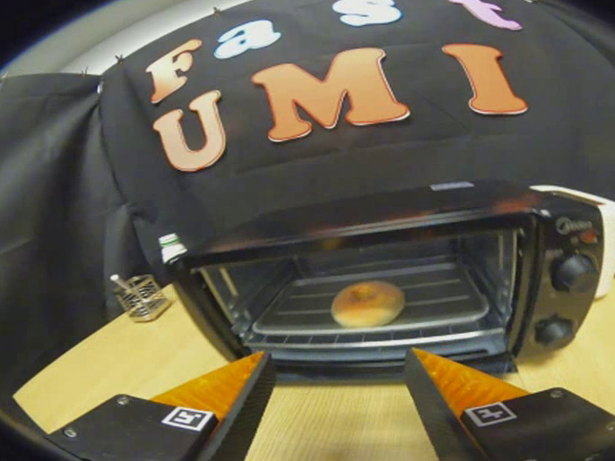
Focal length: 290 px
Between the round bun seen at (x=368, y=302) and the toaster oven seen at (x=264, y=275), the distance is 13.9 cm.
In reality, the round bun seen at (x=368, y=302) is 6.8 cm wide.
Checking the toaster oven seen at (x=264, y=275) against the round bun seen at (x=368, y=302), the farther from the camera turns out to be the toaster oven.
